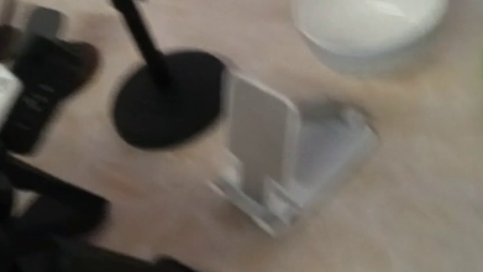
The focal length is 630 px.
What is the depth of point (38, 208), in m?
0.500
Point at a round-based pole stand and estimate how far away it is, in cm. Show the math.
Location: (156, 116)
Opposite edges: (116, 129), (222, 73)
Size in pixels = √((222 − 116)² + (129 − 73)²) = 120 px
Real size ≈ 10.4 cm
Distance = focal length × real size ÷ size in pixels = 630 × 10.4 ÷ 120 = 54.6 cm
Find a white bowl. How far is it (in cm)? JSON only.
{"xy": [367, 14], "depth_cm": 53.3}
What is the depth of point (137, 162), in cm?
52.3
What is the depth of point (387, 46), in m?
0.445
